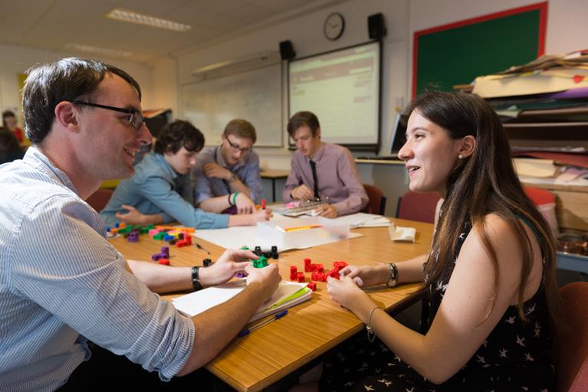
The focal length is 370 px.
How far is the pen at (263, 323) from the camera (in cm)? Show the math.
Opposite edges: (239, 334), (288, 310)
Actual span across the line of sight ≈ 14.6 cm
Apparent span = √((288 − 239)² + (334 − 310)²) = 55 px
Distance = focal length × actual span / apparent span = 370 × 14.6 / 55 = 98.2 cm
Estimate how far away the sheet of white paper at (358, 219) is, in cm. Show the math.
Opposite edges: (336, 221), (386, 218)
Actual span across the line of sight ≈ 31.4 cm
Apparent span = √((386 − 336)² + (221 − 218)²) = 50 px
Distance = focal length × actual span / apparent span = 370 × 31.4 / 50 = 232.4 cm
